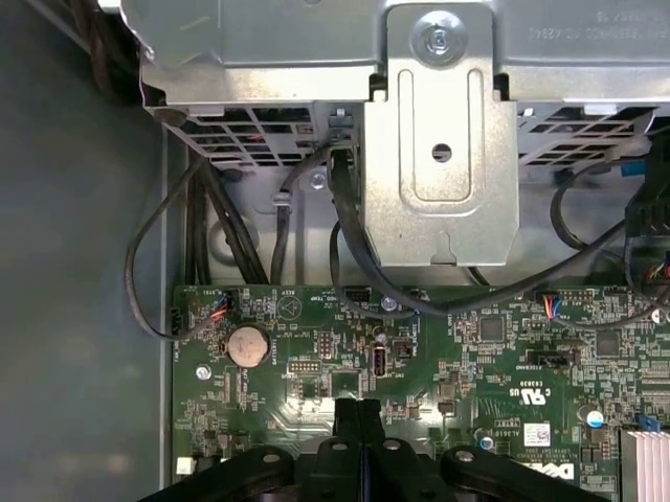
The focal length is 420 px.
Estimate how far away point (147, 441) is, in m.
0.191
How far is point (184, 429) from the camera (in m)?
0.211
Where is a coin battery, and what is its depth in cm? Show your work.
Position in the image: (248, 343)
Opposite edges: (226, 346), (269, 346)
Size in pixels = 269 − 226 = 43 px
Physical size ≈ 2.2 cm
Depth = focal length × physical size ÷ size in pixels = 420 × 2.2 ÷ 43 = 21.5 cm
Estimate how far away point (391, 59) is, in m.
0.132
